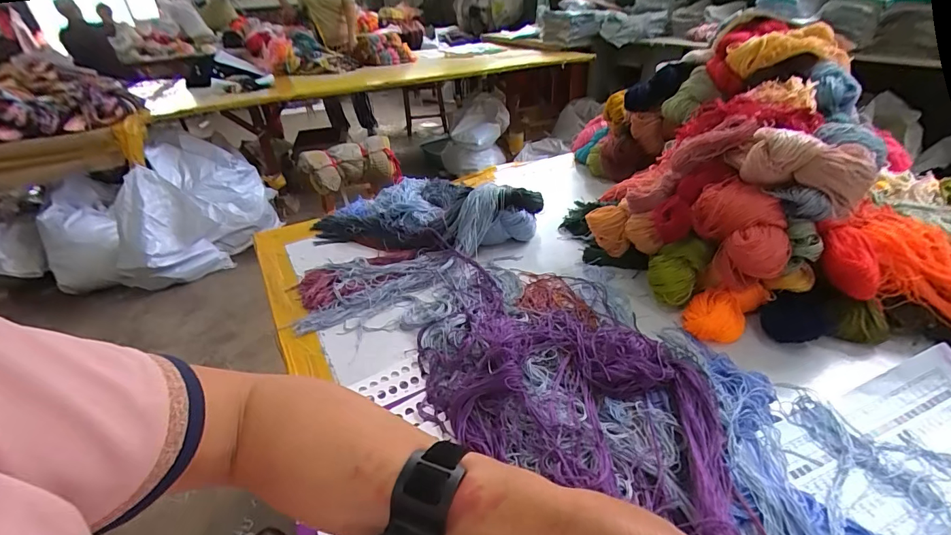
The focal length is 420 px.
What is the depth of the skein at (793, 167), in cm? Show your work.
Edges: (751, 138), (865, 196)
Actual size ≈ 14.9 cm
Apparent size = √((865 − 751)² + (196 − 138)²) = 128 px
Depth = focal length × actual size ÷ apparent size = 420 × 14.9 ÷ 128 = 48.9 cm
